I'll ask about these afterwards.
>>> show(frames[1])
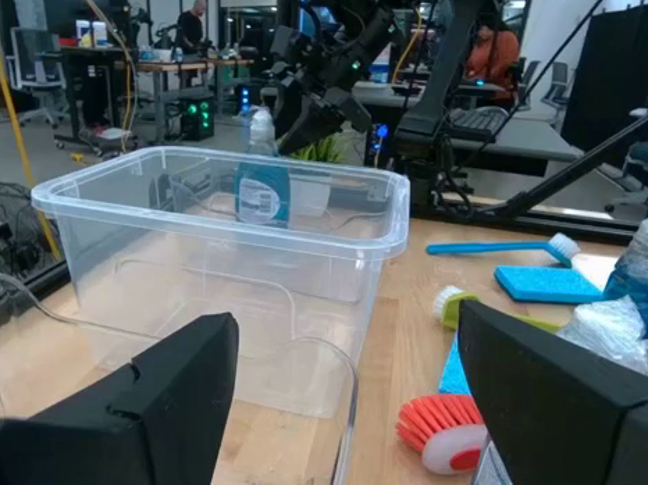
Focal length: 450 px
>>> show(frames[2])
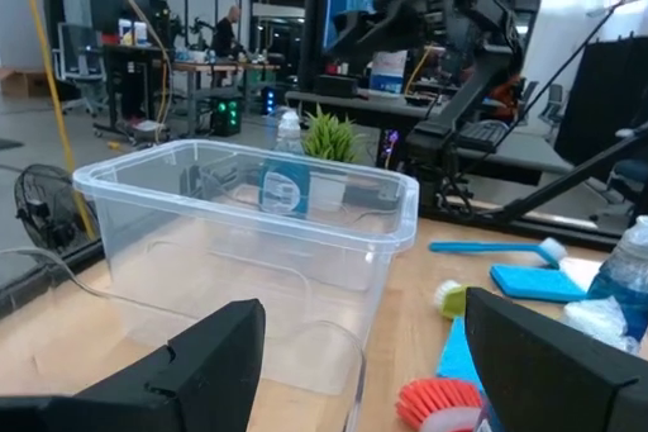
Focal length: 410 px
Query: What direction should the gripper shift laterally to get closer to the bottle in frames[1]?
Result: Right
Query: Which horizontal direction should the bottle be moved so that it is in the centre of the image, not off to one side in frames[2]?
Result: Left
